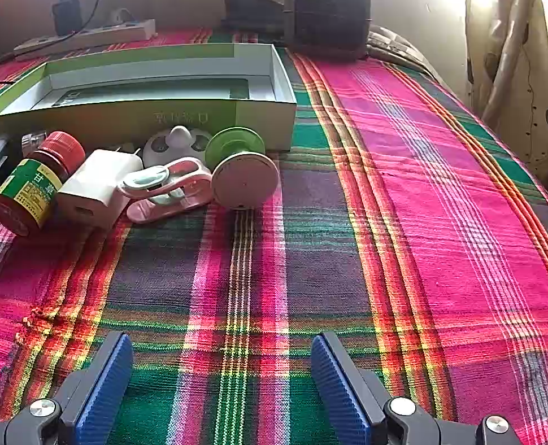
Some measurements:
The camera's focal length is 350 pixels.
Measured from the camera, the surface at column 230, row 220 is 17.6 centimeters away.
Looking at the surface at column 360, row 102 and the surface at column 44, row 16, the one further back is the surface at column 44, row 16.
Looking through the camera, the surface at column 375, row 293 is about 14.9 centimeters away.
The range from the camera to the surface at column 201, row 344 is 12.2 centimeters.
